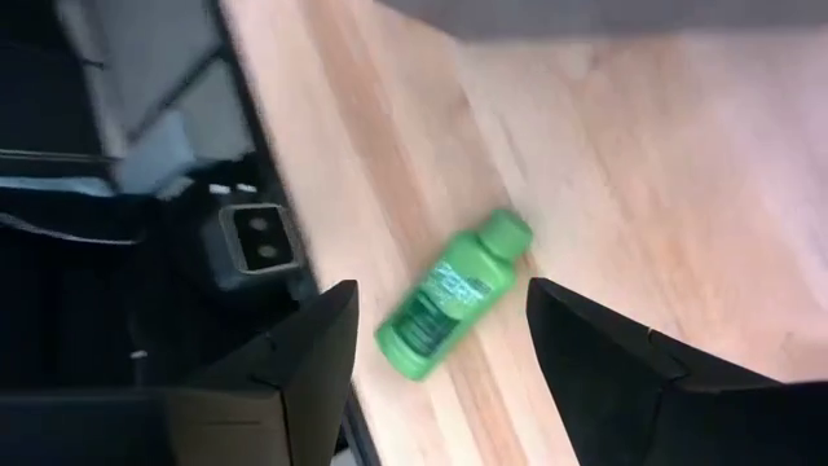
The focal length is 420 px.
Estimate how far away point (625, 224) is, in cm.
18.1
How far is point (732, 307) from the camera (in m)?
0.163
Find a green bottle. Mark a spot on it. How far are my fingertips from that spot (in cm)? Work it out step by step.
Where the fingertips would meet: pixel (452, 301), depth ≈ 10.9 cm
Green bottle: pixel (470, 278), depth ≈ 19.3 cm
Ahead = object depth - fingertip depth = 19.3 - 10.9 = 8.4 cm
Right of the fingertips ≈ 1.6 cm
Down from the fingertips ≈ 0.4 cm
Distance = sqrt(ahead^2 + right^2 + down^2) = sqrt(8.4^2 + 1.6^2 + 0.4^2) = 8.6 cm
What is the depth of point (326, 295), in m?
0.095
